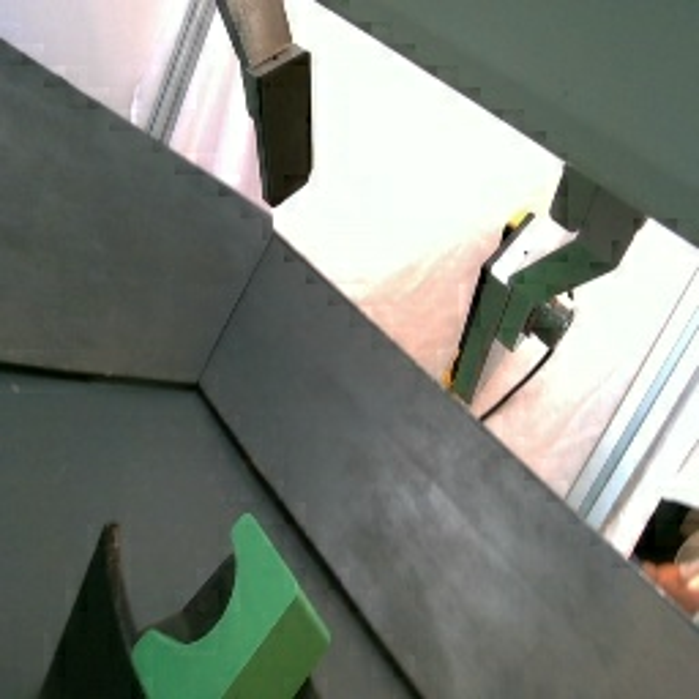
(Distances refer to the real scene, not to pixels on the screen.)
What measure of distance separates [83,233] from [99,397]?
116 mm

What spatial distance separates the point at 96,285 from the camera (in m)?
0.40

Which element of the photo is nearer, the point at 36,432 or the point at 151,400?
the point at 36,432

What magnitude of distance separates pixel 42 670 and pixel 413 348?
47.9cm

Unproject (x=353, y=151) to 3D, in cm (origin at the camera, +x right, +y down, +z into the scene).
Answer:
(1.9, -23.8, 67.4)

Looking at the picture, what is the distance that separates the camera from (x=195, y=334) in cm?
49.4

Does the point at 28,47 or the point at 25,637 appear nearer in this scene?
the point at 25,637

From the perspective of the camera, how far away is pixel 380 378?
494 mm

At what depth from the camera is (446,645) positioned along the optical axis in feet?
1.15

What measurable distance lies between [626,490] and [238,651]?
1.441 ft

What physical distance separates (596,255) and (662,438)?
1.463ft

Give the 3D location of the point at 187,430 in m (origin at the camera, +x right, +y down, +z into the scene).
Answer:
(-0.154, 0.058, 0.427)

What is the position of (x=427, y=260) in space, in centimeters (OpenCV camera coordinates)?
(12.0, -9.6, 59.5)

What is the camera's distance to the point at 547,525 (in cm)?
40.4

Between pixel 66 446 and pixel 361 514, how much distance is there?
251mm

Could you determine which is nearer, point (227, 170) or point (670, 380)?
point (670, 380)

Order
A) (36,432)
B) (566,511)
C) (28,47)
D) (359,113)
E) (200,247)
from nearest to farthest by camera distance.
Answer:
(36,432)
(566,511)
(200,247)
(359,113)
(28,47)

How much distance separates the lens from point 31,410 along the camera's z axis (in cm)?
32.3

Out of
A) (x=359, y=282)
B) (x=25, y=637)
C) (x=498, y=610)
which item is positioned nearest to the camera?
(x=25, y=637)

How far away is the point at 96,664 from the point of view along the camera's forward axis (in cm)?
18.0

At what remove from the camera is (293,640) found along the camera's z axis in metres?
0.18

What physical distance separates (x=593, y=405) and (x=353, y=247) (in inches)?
14.02

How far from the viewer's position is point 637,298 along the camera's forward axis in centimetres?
48.7
